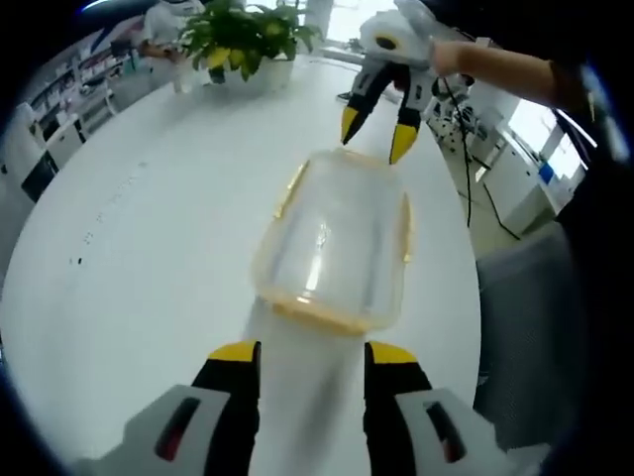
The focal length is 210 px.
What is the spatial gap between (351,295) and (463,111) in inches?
147.05

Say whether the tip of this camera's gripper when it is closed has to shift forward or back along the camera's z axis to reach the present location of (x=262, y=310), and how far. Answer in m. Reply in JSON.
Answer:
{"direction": "forward", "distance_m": 0.065}

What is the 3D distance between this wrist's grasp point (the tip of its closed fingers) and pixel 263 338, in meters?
0.077

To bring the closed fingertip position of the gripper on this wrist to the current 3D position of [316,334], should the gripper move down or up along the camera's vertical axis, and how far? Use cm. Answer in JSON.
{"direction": "down", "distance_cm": 3.3}

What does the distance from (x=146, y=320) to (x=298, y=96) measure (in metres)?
0.612

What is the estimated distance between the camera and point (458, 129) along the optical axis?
2365 mm

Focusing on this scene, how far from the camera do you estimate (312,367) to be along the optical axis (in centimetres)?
16.8

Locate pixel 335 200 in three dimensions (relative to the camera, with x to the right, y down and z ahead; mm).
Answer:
(28, -61, 278)

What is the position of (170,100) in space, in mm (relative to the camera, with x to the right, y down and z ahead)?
(-481, -486, 447)

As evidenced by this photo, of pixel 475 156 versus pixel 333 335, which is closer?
pixel 333 335

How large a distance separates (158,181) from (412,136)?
0.358 meters

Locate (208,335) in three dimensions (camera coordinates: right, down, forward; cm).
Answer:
(-10.0, 8.5, 16.7)

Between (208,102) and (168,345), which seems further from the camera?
(208,102)

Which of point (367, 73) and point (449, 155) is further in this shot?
point (449, 155)

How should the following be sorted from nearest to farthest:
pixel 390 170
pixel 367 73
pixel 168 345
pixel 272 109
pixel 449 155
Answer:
pixel 168 345 → pixel 367 73 → pixel 390 170 → pixel 272 109 → pixel 449 155

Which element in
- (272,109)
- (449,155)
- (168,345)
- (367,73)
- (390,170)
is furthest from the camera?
(449,155)

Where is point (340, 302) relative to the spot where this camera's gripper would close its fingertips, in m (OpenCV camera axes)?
(0.029, 0.007, 0.081)

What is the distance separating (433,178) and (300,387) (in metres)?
0.423

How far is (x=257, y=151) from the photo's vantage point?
12.40 inches

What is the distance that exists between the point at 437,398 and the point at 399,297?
7.14 inches

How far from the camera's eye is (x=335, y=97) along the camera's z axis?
516mm

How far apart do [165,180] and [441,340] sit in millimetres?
443

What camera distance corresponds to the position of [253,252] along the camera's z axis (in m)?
0.220

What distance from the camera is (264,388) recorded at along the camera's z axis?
151 millimetres

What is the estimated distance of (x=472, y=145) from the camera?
2.444 m

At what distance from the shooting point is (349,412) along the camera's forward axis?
148 mm

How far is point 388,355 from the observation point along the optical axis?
82 millimetres
